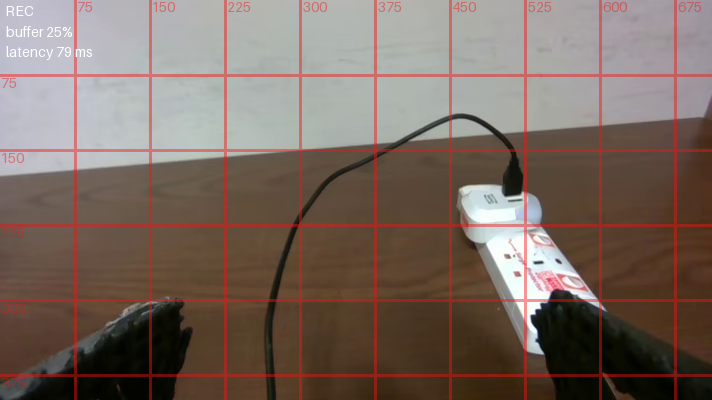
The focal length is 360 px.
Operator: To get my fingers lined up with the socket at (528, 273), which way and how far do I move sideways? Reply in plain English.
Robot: 14.3 centimetres to the right or so.
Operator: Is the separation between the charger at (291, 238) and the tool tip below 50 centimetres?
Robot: Yes.
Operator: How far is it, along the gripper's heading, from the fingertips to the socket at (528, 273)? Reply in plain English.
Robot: Around 17.2 centimetres forward.
